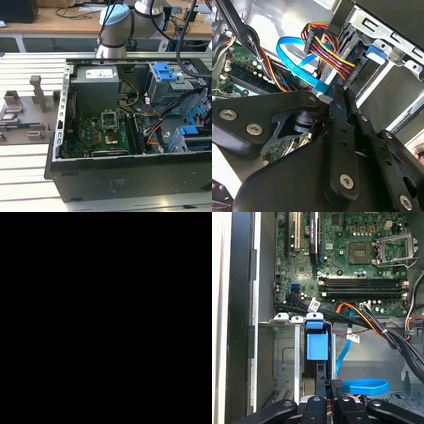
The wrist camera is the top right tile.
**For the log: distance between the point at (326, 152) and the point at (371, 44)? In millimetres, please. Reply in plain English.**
The estimated distance from the point at (371, 44) to the point at (326, 152) is 104 millimetres.

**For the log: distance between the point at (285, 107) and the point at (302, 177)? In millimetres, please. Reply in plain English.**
The estimated distance from the point at (302, 177) to the point at (285, 107) is 42 millimetres.

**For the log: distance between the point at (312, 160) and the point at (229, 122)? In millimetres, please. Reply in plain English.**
The estimated distance from the point at (229, 122) to the point at (312, 160) is 38 millimetres.

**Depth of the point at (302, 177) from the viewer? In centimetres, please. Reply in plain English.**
The distance from the camera to the point at (302, 177) is 7 centimetres.

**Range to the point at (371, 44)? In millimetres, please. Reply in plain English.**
Measured from the camera, the point at (371, 44) is 143 millimetres away.

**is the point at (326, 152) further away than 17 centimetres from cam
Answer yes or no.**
no

